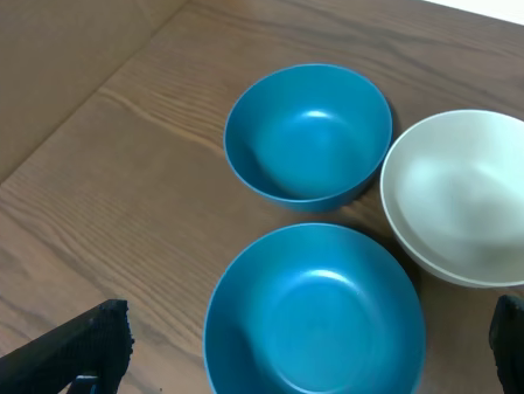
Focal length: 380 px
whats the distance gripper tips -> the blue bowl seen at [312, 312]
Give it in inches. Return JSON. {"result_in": 10.4}
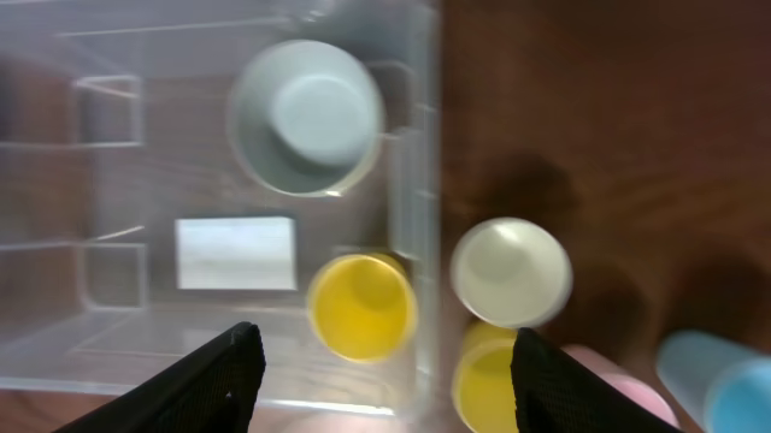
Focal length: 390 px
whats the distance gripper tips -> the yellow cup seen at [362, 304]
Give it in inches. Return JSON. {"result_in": 10.7}
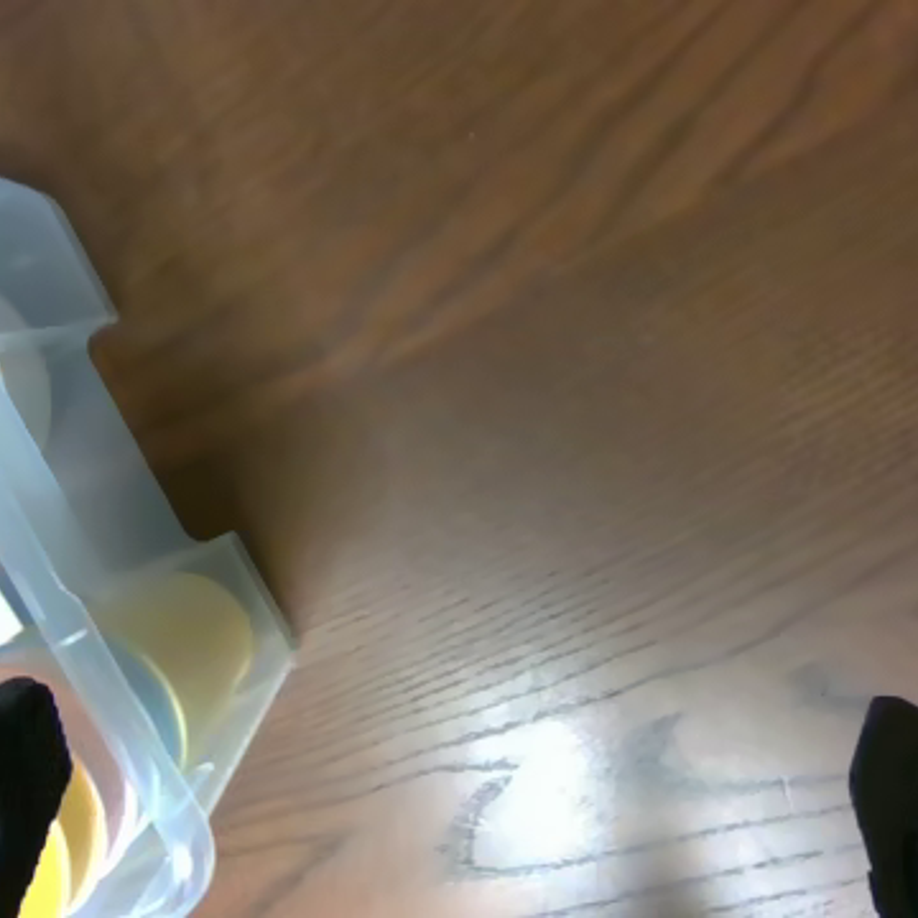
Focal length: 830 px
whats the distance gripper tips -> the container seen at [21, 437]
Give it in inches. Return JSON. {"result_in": 7.3}
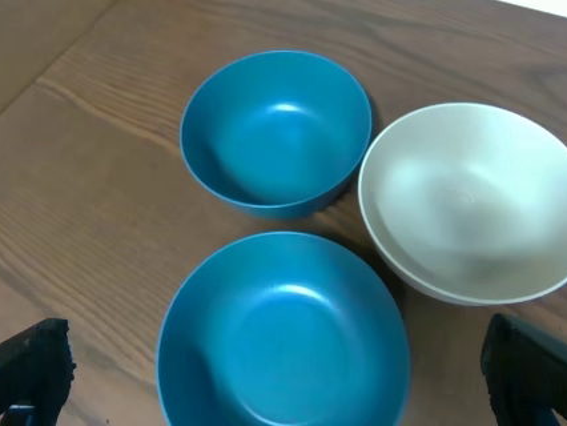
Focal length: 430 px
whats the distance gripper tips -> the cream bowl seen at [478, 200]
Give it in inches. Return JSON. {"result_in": 13.6}
